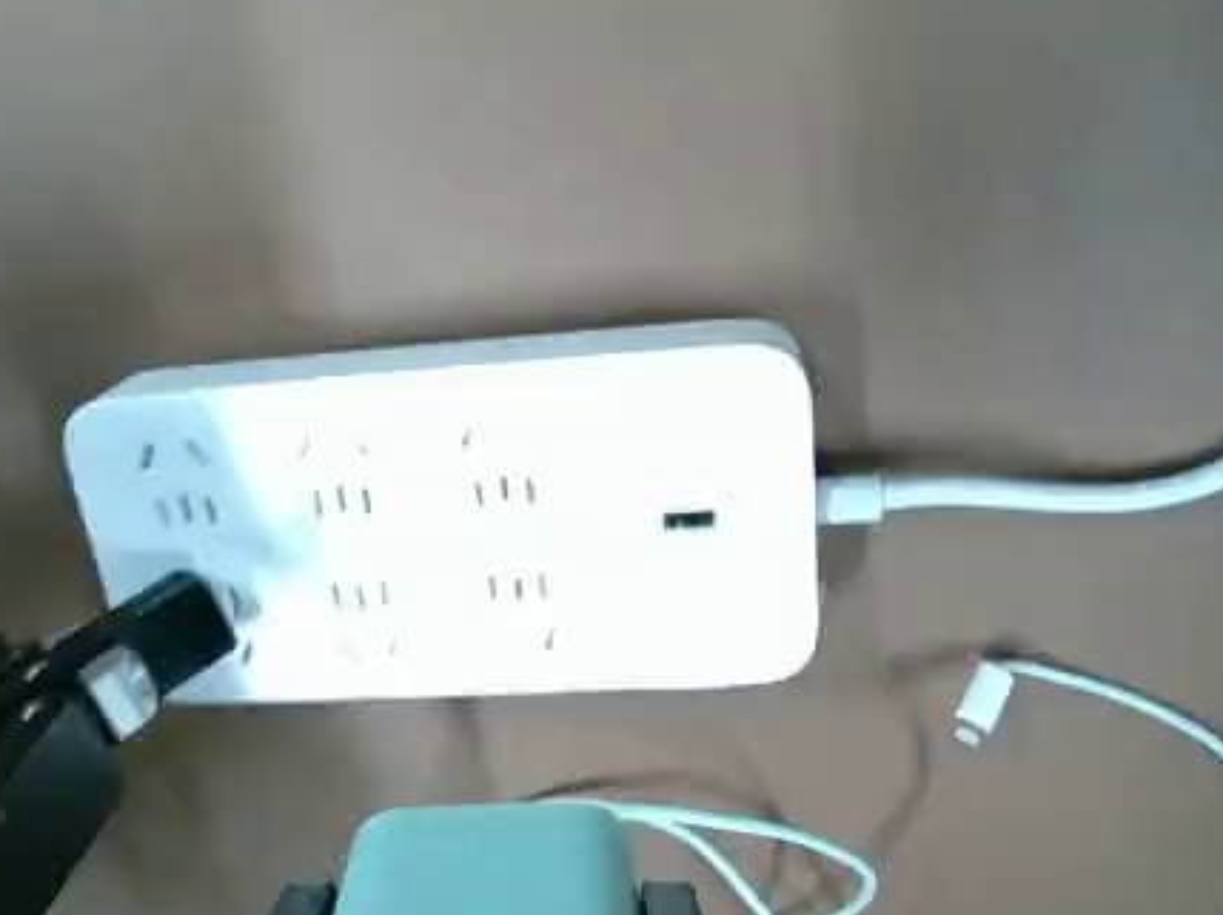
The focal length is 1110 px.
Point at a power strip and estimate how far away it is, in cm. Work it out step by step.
Location: (574, 508)
Endpoints: (93, 548), (812, 497)
Size in the image = √((812 − 93)² + (548 − 497)²) = 721 px
True size ≈ 18.1 cm
Distance from the camera = focal length × true size / size in the image = 1110 × 18.1 / 721 = 27.9 cm
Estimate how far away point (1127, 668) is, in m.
0.298
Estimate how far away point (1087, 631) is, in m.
0.295
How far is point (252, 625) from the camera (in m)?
0.288
